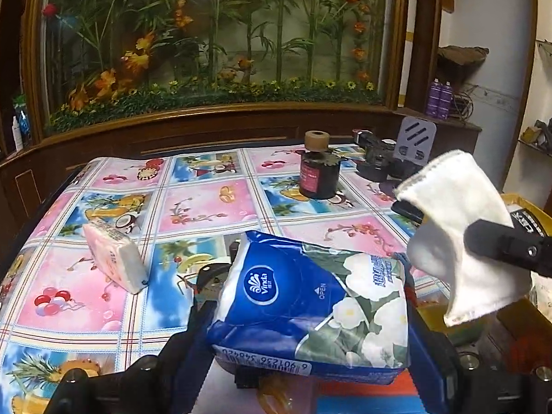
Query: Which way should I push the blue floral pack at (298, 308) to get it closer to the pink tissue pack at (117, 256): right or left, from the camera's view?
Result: left
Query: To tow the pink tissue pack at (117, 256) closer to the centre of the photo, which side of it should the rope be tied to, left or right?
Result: right
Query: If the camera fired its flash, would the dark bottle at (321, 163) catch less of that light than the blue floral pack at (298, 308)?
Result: yes
